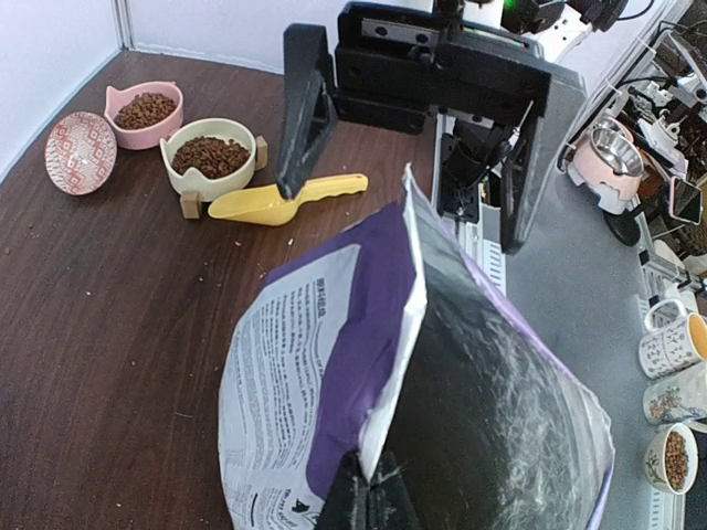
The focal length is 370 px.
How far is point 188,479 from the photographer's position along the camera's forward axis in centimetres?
31.7

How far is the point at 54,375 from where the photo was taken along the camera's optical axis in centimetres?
31.8

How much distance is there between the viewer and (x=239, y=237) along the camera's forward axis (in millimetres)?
459

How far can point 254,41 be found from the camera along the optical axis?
2.097 feet

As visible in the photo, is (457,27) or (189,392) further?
(189,392)

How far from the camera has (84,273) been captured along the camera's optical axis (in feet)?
1.253

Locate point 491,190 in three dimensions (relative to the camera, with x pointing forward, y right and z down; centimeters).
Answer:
(61.3, 22.2, -15.0)

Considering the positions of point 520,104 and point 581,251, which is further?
point 581,251

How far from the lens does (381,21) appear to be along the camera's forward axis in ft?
0.482

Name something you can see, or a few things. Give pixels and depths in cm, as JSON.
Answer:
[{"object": "cream bowl", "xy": [245, 139], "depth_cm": 48.3}, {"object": "pink bowl", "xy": [169, 91], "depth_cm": 49.1}, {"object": "pet food", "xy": [211, 158], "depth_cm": 44.8}, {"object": "red-patterned bowl", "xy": [81, 150], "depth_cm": 42.5}]

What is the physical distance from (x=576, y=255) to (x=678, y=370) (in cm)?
28.1

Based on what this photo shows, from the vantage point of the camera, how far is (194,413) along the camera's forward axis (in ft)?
1.151

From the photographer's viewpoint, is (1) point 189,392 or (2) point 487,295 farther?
(1) point 189,392

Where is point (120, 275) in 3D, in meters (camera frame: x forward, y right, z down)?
(0.395, -0.301, -0.001)

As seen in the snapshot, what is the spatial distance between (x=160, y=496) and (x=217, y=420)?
0.108 metres

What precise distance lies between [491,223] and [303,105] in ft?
1.612

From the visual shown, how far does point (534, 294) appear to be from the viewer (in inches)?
20.89

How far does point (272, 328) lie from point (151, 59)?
2.437ft
